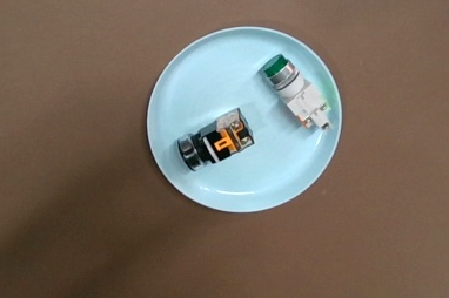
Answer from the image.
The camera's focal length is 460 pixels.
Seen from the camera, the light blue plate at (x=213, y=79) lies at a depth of 427 mm.
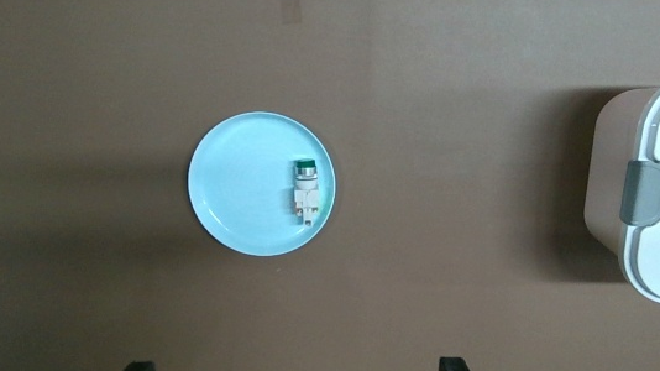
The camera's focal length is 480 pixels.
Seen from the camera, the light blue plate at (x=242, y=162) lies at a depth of 607 mm.
